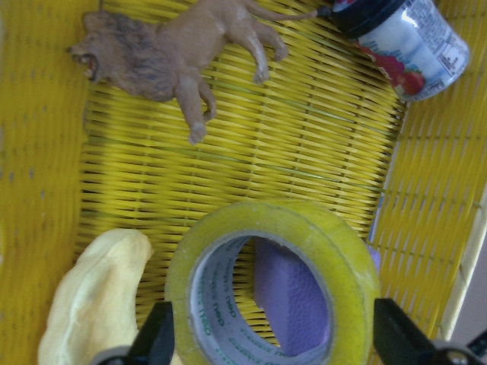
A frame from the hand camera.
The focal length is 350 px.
Operator: To tow the small jar at (406, 37) over to the toy lion at (154, 61), which way should the robot drag it, left or right?
Robot: left
Operator: If the small jar at (406, 37) were pushed straight away from the toy lion at (154, 61), which way would it move from the camera's view, left or right?
Robot: right
